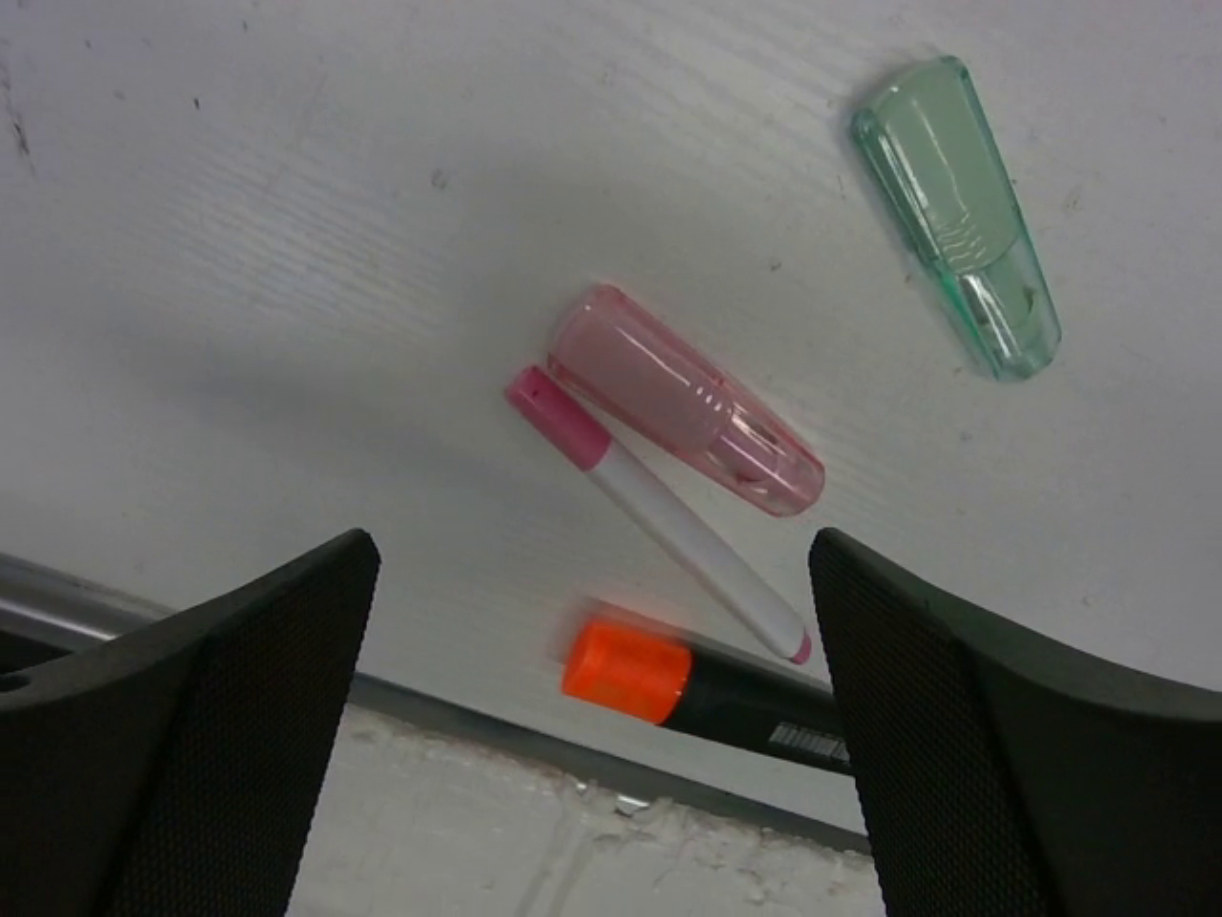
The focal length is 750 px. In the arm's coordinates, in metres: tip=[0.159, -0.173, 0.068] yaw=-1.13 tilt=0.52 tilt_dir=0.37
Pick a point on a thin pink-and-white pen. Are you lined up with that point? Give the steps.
Thin pink-and-white pen: pixel (659, 514)
Going straight down, the gripper lands at: (582, 479)
Offset right in the image: about 0.022 m
Offset up in the image: about -0.010 m
Image right, in the arm's axes = (cos(yaw), sin(yaw)) = (cos(-1.13), sin(-1.13)) = (0.427, -0.904)
Image up, in the arm's axes = (-sin(yaw), cos(yaw)) = (0.904, 0.427)
Move = offset right * image right + offset up * image up = 0.022 * (0.427, -0.904) + (-0.010) * (0.904, 0.427) = (0.000, -0.024) m
Target = tip + move = (0.159, -0.173) + (0.000, -0.024) = (0.159, -0.197) m
Distance to move = sqrt(0.000^2 + (-0.024)^2) = 0.024 m
Lined up (within 0.02 m)? 0.024 >= 0.02, so no
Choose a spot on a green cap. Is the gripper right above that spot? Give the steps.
Green cap: pixel (953, 211)
Going straight down, the gripper lands at: (582, 479)
Offset right in the image: about 0.093 m
Offset up in the image: about 0.072 m
Image right, in the arm's axes = (cos(yaw), sin(yaw)) = (cos(-1.13), sin(-1.13)) = (0.427, -0.904)
Image up, in the arm's axes = (-sin(yaw), cos(yaw)) = (0.904, 0.427)
Move = offset right * image right + offset up * image up = 0.093 * (0.427, -0.904) + 0.072 * (0.904, 0.427) = (0.105, -0.053) m
Target = tip + move = (0.159, -0.173) + (0.105, -0.053) = (0.264, -0.226) m
Distance to move = sqrt(0.105^2 + (-0.053)^2) = 0.118 m
Lined up (within 0.02 m)? 0.118 >= 0.02, so no
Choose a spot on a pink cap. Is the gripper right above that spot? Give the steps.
Pink cap: pixel (688, 404)
Going straight down, the gripper lands at: (582, 479)
Offset right in the image: about 0.027 m
Offset up in the image: about 0.024 m
Image right, in the arm's axes = (cos(yaw), sin(yaw)) = (cos(-1.13), sin(-1.13)) = (0.427, -0.904)
Image up, in the arm's axes = (-sin(yaw), cos(yaw)) = (0.904, 0.427)
Move = offset right * image right + offset up * image up = 0.027 * (0.427, -0.904) + 0.024 * (0.904, 0.427) = (0.033, -0.014) m
Target = tip + move = (0.159, -0.173) + (0.033, -0.014) = (0.192, -0.187) m
Distance to move = sqrt(0.033^2 + (-0.014)^2) = 0.036 m
Lined up (within 0.02 m)? 0.036 >= 0.02, so no
